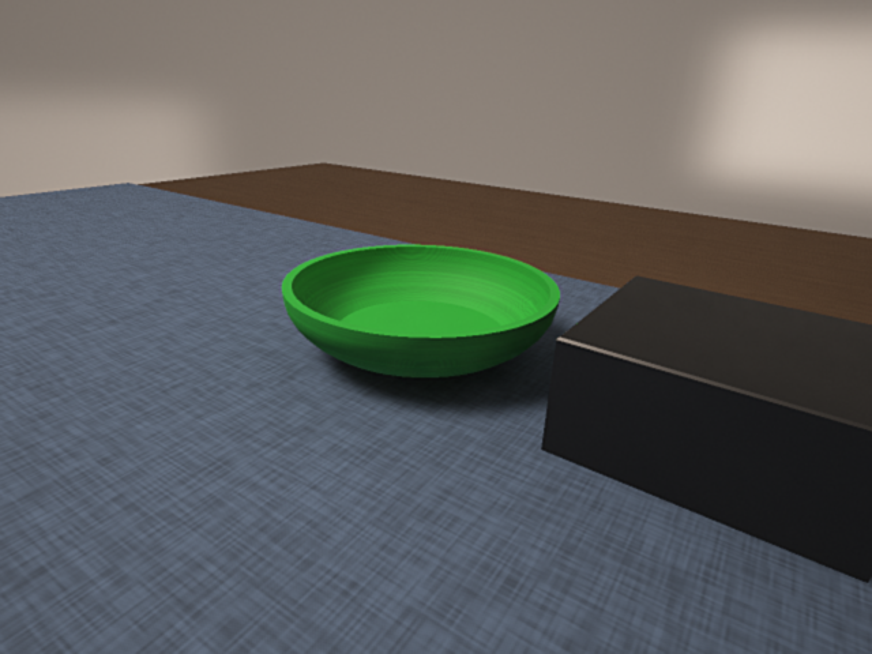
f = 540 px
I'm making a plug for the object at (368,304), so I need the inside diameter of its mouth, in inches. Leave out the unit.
5
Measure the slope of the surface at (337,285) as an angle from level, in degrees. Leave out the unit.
55
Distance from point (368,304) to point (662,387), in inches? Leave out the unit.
7
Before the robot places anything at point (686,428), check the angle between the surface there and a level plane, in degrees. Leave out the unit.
90
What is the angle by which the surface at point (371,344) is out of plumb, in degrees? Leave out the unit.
8
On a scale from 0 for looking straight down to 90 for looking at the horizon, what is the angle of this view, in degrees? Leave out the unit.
66
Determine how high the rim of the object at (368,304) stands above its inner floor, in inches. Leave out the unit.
1
